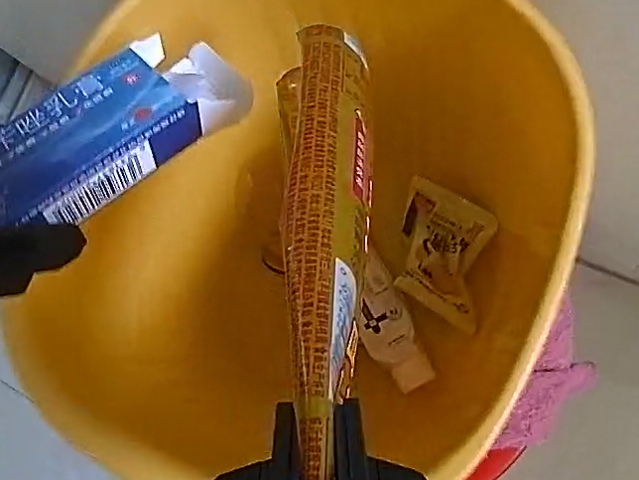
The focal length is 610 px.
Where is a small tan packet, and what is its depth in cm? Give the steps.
Position in the image: (443, 246)
Endpoints: (430, 311), (456, 194)
Apparent size = sqrt((456 - 430)^2 + (311 - 194)^2) = 120 px
Real size: about 7.7 cm
Distance from the camera = focal length * real size / apparent size = 610 * 7.7 / 120 = 39.1 cm
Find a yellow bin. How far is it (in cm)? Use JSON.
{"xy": [170, 366], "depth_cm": 32.4}
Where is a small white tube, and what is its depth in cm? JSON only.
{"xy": [393, 336], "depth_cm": 40.1}
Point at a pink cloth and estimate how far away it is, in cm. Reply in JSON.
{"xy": [557, 386], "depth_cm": 40.8}
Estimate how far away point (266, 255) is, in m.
0.42
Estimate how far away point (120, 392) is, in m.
0.25
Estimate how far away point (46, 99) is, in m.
0.18
